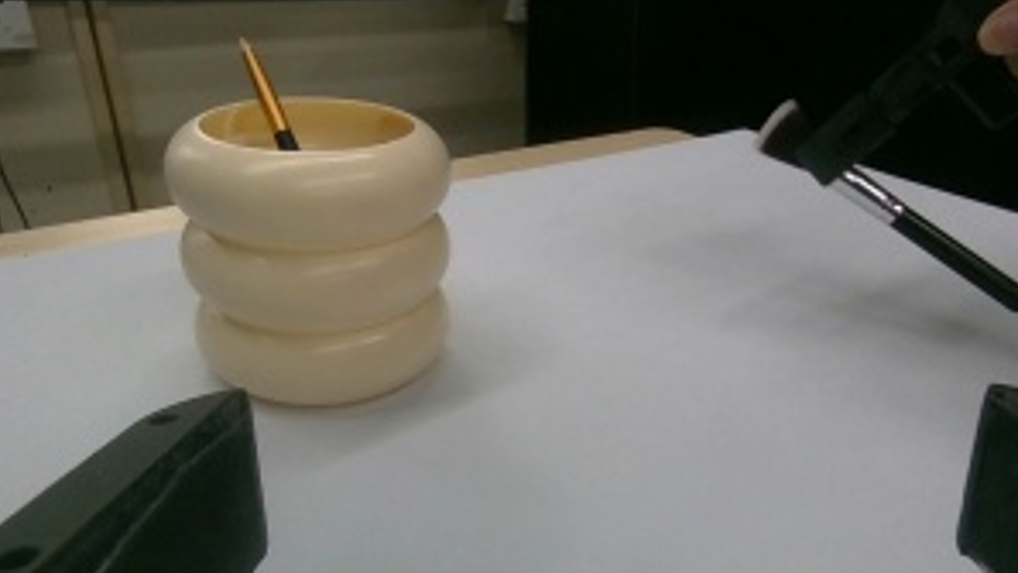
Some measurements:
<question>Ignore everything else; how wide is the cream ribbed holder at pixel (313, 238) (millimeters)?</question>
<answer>95mm.</answer>
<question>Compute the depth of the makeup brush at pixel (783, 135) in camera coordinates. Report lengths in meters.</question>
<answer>0.367m.</answer>
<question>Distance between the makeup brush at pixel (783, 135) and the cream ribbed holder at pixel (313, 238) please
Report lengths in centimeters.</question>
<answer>24.0cm.</answer>
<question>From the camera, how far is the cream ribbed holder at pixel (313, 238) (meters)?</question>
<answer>0.250m.</answer>
